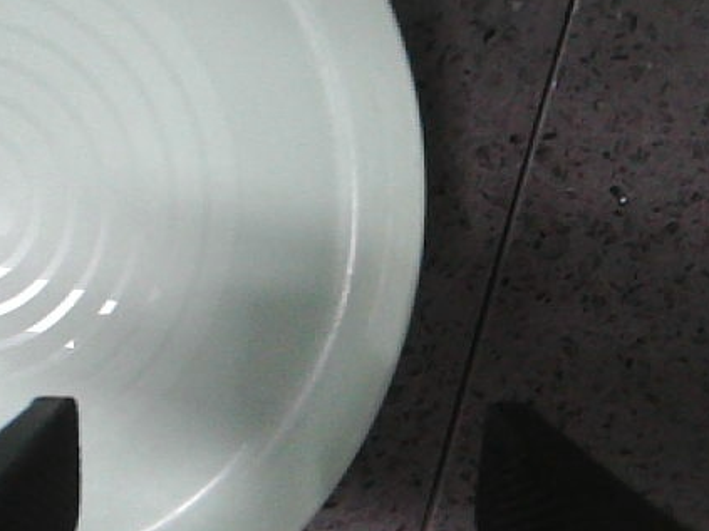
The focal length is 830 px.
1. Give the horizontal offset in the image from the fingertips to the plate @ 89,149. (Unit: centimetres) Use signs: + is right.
-3.8
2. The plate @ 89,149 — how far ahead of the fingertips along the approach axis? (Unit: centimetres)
5.5
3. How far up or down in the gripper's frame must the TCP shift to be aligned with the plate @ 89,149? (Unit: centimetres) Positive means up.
3.2
